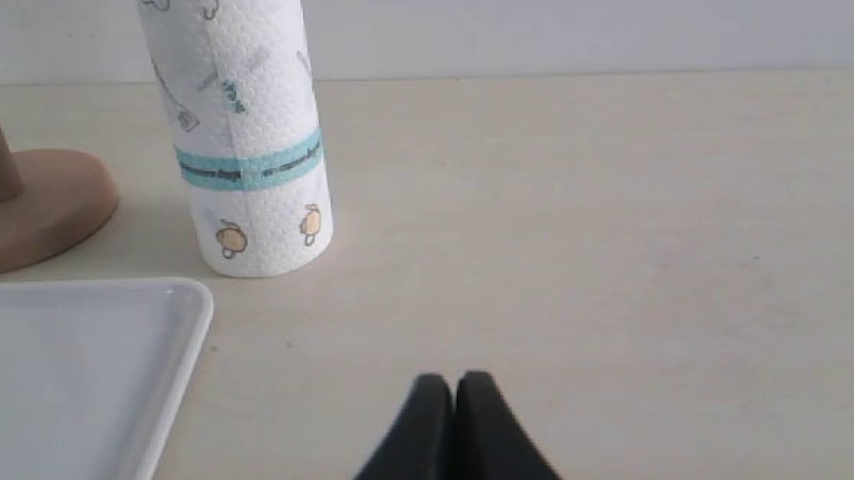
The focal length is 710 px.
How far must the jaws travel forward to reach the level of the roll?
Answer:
0.264 meters
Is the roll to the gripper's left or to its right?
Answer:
left
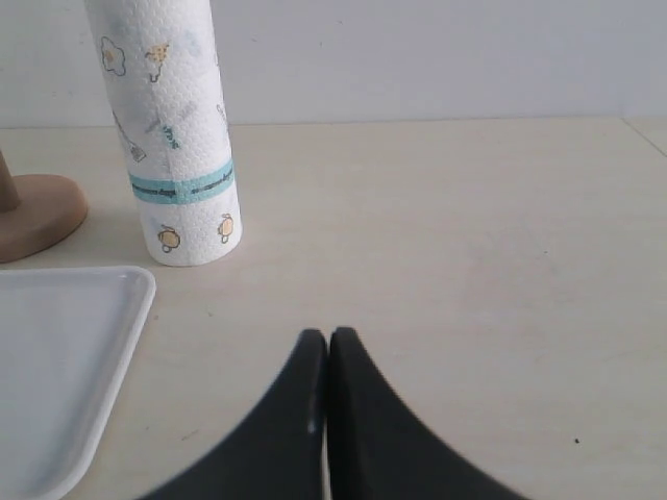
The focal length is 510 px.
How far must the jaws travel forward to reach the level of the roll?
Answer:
0.264 meters
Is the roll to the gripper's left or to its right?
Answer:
left
